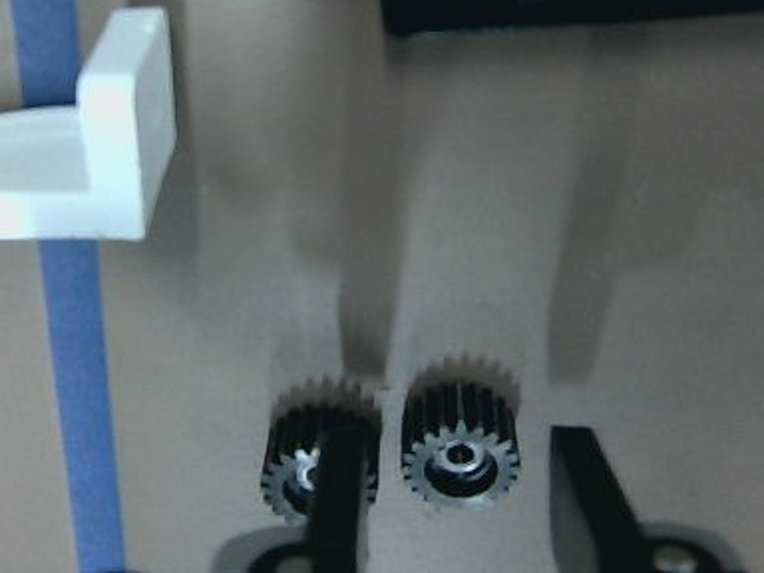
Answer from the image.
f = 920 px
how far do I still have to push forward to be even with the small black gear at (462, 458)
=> ~9 mm
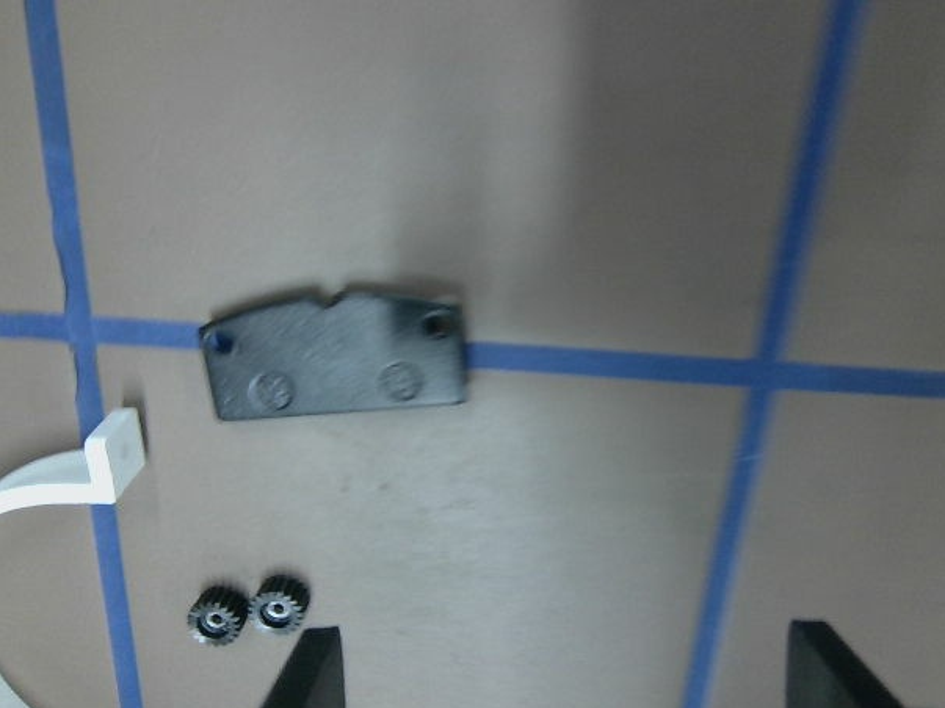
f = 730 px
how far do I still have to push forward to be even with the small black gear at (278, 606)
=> ~127 mm
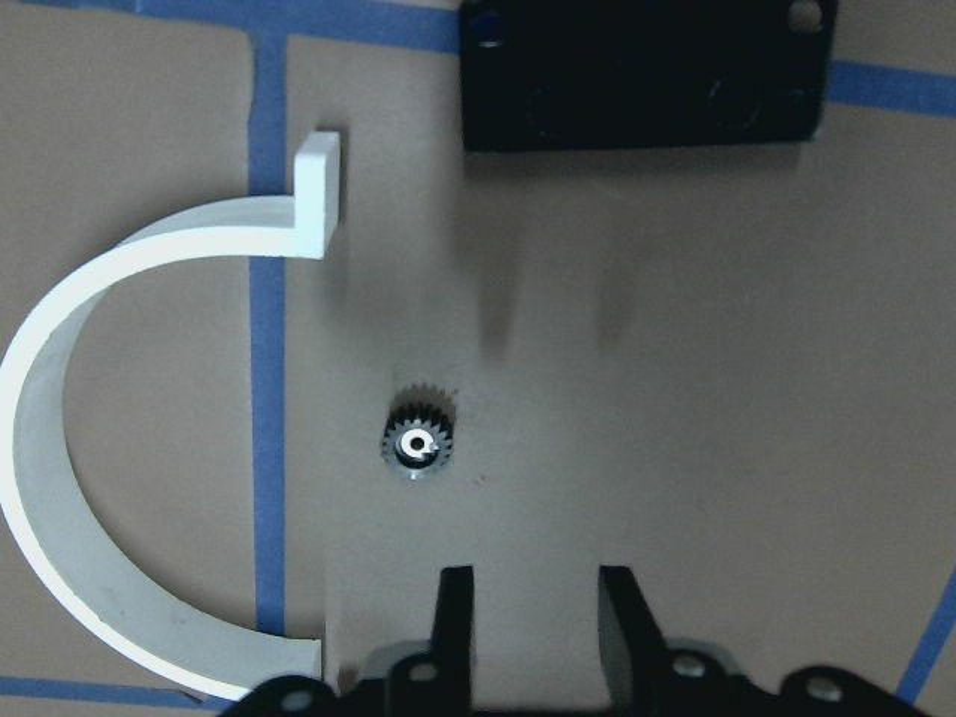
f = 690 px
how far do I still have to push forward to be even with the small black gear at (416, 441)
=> ~52 mm
